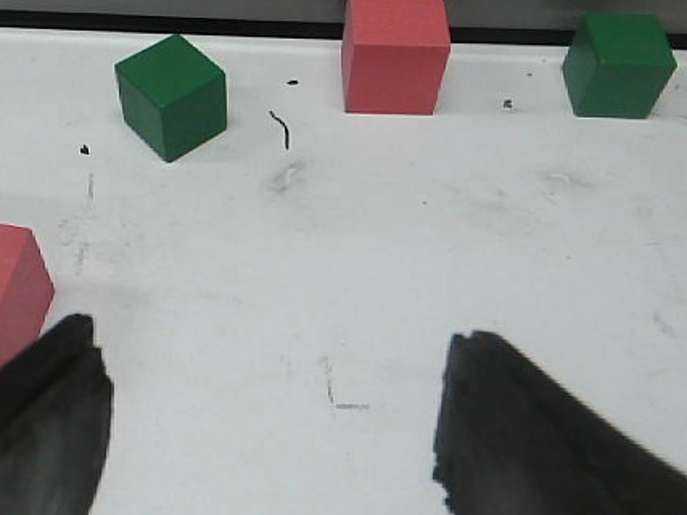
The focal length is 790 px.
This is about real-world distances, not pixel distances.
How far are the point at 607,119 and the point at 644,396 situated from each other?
0.196 m

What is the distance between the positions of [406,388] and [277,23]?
0.281 metres

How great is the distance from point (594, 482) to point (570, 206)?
424 millimetres

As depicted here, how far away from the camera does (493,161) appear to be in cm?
50.1

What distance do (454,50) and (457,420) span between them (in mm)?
476

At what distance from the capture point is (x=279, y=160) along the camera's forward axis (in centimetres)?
48.5

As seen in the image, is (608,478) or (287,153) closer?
(608,478)

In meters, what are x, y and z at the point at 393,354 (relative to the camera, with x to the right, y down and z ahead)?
(0.026, 0.050, 0.419)

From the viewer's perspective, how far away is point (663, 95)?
549mm

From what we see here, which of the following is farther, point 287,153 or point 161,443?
point 287,153

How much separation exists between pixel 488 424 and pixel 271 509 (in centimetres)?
28.5

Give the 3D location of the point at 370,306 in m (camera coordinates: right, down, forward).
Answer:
(0.015, 0.026, 0.434)

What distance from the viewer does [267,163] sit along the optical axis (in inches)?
19.00

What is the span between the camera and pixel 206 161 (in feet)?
1.570

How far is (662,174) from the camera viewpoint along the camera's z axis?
509 mm

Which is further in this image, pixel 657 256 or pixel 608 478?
pixel 657 256

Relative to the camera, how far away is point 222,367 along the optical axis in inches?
15.93

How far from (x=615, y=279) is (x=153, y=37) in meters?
0.338

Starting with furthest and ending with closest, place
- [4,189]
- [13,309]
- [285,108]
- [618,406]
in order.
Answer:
[285,108]
[4,189]
[618,406]
[13,309]

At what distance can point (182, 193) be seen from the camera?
46.3cm

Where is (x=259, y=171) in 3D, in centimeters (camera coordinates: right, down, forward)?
(-5.1, -5.3, 47.9)

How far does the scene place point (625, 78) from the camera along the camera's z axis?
50.1 cm

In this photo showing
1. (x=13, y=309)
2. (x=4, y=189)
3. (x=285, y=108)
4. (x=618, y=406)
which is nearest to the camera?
(x=13, y=309)
